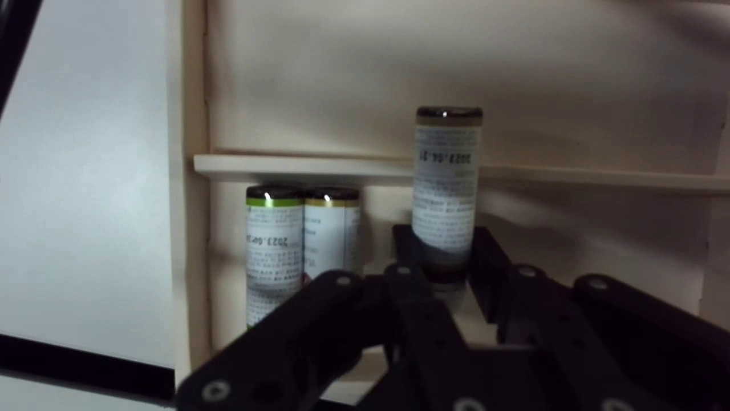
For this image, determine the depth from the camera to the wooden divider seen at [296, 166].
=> 0.16 m.
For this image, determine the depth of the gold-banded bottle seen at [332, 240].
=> 0.17 m.
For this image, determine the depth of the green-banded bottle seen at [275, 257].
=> 0.16 m.
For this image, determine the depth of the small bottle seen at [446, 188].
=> 0.15 m.
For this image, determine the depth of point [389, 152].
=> 0.19 m.
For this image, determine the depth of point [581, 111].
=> 0.20 m.
